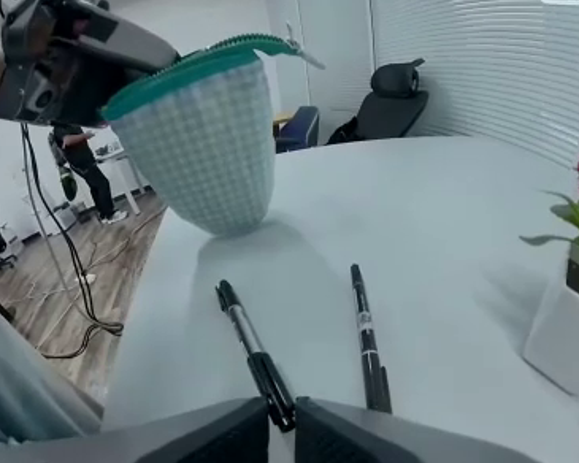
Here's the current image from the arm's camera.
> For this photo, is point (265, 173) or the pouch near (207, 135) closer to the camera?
the pouch near (207, 135)
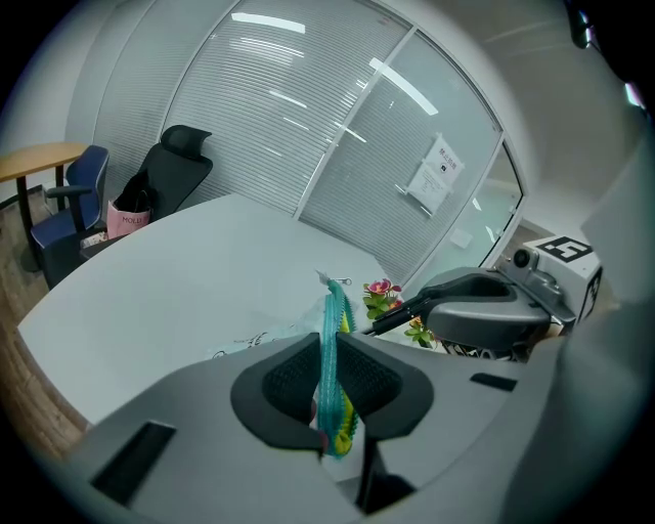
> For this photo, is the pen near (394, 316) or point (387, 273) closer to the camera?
the pen near (394, 316)
